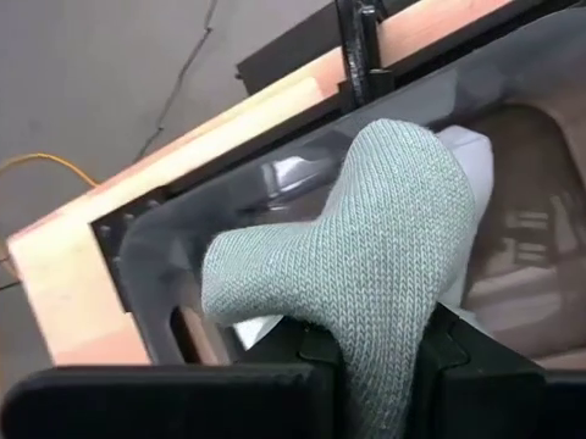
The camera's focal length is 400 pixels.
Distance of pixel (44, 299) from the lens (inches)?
About 12.0 inches.
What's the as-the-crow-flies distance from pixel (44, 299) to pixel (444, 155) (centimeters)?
It comes to 32.2 centimeters.
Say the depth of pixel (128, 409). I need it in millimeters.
Depth: 36 millimeters.
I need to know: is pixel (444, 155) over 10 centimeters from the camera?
no
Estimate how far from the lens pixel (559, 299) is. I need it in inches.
Pixel (559, 299) sits about 6.9 inches away.
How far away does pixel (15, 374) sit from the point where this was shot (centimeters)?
Roughly 156.3 centimeters.
